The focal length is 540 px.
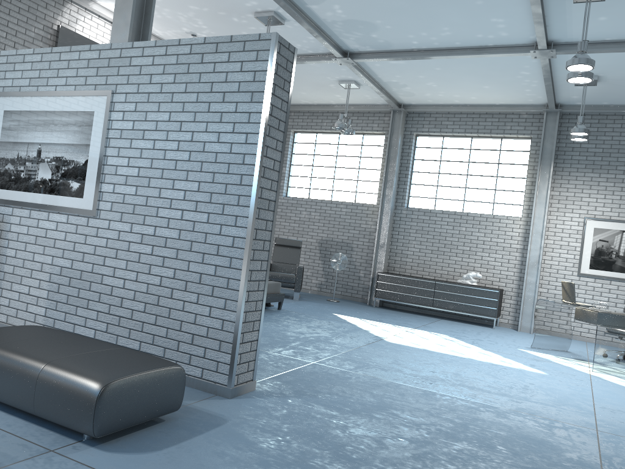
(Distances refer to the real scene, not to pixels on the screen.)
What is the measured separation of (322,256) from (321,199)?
1.24 m

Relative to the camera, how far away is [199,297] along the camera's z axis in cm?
381

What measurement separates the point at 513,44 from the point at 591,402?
457 cm

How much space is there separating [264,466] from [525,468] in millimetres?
1510

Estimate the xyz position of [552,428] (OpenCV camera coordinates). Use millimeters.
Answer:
(1728, 1398, 3904)

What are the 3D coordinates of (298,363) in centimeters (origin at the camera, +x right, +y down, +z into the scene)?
(-13, 117, 492)

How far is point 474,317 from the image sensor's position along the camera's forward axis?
10.0 meters

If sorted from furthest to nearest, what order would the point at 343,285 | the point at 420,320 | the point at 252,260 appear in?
the point at 343,285, the point at 420,320, the point at 252,260

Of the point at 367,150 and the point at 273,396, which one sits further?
the point at 367,150

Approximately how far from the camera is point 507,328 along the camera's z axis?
31.6ft

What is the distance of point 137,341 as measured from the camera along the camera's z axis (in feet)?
13.3

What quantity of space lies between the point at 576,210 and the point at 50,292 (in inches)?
330

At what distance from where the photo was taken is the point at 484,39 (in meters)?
7.04

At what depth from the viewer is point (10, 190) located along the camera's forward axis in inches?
188

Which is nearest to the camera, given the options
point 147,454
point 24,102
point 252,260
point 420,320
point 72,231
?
point 147,454

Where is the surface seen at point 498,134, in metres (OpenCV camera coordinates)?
(3.45, -1.85, 10.05)

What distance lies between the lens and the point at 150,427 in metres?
2.97

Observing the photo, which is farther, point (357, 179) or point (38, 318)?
point (357, 179)

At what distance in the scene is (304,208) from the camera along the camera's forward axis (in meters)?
11.7

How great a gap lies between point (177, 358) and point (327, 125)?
8491 mm

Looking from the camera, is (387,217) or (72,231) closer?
(72,231)

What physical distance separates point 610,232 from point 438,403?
652cm

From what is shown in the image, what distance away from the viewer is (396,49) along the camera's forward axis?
7799mm
